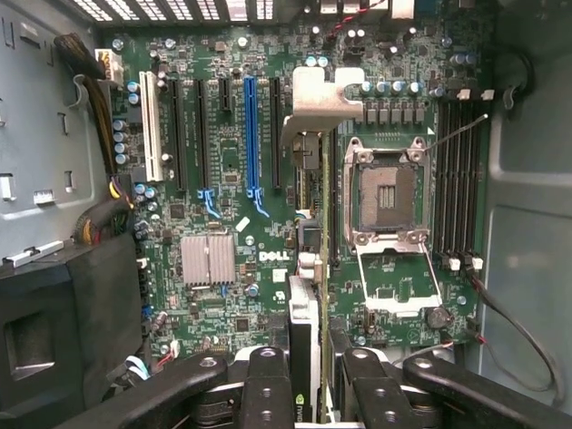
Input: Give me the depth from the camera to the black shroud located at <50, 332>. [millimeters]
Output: 189 mm
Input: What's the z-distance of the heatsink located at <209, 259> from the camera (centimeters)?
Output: 31.0 cm
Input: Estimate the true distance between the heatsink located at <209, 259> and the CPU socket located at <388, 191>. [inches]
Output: 6.6 in
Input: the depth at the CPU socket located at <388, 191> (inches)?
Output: 12.3 in
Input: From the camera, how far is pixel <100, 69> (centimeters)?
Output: 24.0 cm
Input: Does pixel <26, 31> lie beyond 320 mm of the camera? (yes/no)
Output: no
